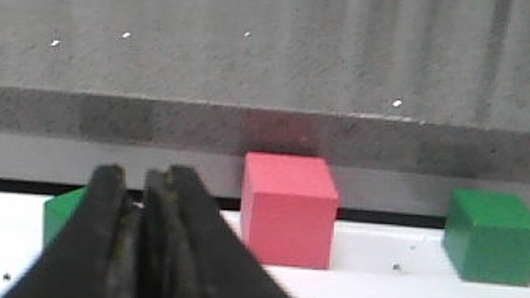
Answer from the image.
Which direction, right or left, would a robot push the green cube near (491, 231) to get it to the pink cube near (289, 192)? Format: JSON
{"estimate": "left"}
Does the pink cube near (289, 192) have a width below 100 millimetres? Format: JSON
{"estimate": true}
